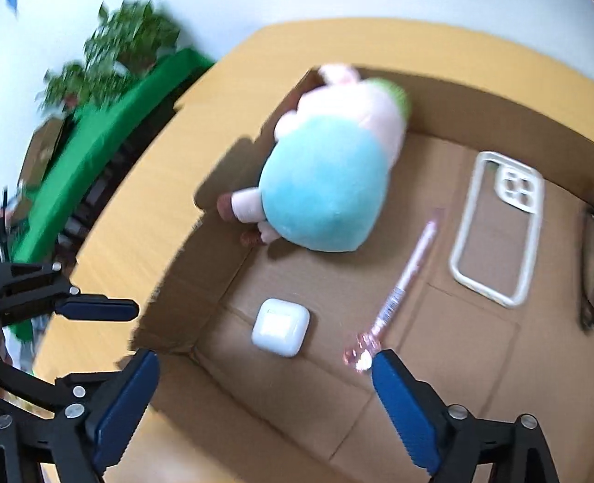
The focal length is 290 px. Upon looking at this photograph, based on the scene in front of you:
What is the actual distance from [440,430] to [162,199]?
45.5 centimetres

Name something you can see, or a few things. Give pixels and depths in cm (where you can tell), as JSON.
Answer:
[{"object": "white rounded earbud case", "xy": [280, 326], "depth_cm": 23.3}, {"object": "shallow brown cardboard box", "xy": [445, 396]}, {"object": "pink pen", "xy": [400, 289], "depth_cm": 23.7}]

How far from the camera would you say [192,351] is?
10.58 inches

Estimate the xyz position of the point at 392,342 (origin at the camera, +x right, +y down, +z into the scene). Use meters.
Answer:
(0.082, 0.082, 0.218)

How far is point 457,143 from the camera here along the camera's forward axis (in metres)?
0.270

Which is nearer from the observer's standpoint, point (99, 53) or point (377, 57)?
point (377, 57)

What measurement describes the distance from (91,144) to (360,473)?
42.64 inches

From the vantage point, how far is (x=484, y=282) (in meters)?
0.212

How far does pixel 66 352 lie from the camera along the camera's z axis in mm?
356

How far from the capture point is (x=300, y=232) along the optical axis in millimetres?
217

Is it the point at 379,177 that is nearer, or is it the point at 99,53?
the point at 379,177

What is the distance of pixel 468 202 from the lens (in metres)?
0.250

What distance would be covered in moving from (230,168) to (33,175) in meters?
1.209

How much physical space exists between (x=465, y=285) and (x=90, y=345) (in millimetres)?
502

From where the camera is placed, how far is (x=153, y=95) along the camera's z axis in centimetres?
80.0

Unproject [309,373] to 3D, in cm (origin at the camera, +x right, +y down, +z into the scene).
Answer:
(1.3, 11.3, 22.7)

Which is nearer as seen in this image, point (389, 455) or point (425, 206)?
point (389, 455)

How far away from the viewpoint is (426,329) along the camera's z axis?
214mm
